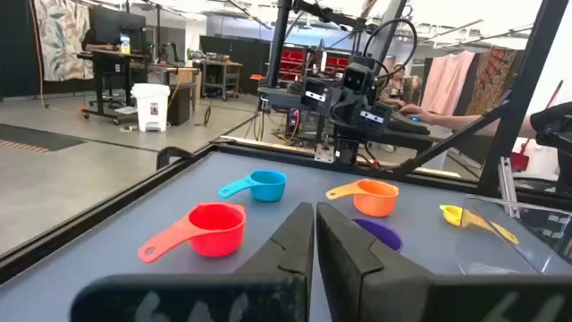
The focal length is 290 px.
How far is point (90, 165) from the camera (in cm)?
285.8
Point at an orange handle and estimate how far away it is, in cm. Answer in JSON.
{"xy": [349, 189], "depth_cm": 53.0}
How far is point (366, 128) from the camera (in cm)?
57.7
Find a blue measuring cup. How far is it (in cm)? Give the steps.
Pixel: (264, 190)
Edges: (232, 182), (284, 187)
Size in pixels = sqrt((284 - 232)**2 + (187 - 182)**2) = 52 px
Actual size ~ 9.6 cm
Depth = focal length * actual size / size in pixels = 290 * 9.6 / 52 = 53.5 cm
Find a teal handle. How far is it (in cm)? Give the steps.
Pixel: (243, 183)
Edges: (219, 193), (253, 180)
Size in pixels = sqrt((253 - 219)**2 + (193 - 180)**2) = 36 px
Actual size ~ 6.4 cm
Depth = focal length * actual size / size in pixels = 290 * 6.4 / 36 = 51.6 cm
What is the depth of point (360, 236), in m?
0.08
